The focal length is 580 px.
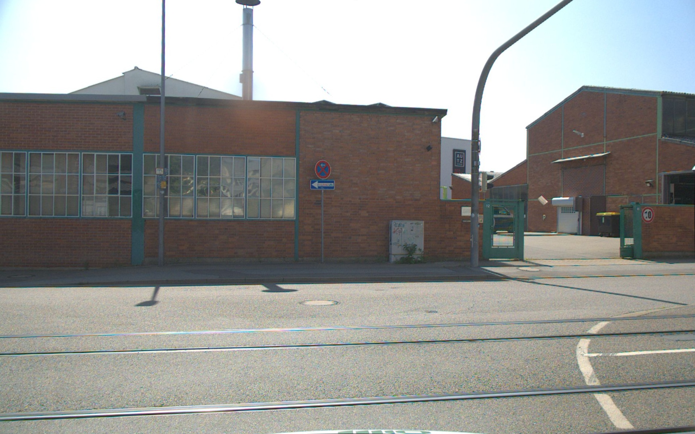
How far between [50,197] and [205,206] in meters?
4.84

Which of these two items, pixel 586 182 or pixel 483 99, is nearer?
pixel 483 99

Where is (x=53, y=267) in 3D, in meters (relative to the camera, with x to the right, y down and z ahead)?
(-9.46, 1.63, 18.47)

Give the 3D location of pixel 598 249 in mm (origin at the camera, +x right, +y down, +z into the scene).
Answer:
(10483, 1465, 25003)

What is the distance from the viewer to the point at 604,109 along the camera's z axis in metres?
34.7

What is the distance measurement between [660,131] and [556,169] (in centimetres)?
895

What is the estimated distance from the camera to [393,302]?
1102 centimetres

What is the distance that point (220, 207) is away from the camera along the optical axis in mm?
19034

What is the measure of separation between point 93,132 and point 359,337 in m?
14.4

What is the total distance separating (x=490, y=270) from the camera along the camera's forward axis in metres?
18.1

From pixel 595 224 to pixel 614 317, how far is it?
1120 inches

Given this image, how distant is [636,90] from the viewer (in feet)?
105

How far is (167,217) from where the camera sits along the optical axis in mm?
18755

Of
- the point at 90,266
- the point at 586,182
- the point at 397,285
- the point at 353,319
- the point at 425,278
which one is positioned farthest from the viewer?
the point at 586,182

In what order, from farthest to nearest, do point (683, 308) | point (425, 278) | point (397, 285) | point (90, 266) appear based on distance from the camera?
point (90, 266)
point (425, 278)
point (397, 285)
point (683, 308)

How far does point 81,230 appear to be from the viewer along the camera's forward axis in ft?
60.7

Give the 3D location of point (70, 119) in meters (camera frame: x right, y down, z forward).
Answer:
(-8.95, -2.82, 18.49)

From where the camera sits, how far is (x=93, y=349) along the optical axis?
682 centimetres

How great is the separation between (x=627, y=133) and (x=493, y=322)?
28.5 metres

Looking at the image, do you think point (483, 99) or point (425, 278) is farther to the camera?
point (483, 99)

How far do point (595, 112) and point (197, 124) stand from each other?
25896 millimetres

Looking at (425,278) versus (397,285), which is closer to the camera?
(397,285)

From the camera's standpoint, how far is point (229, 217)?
62.8ft
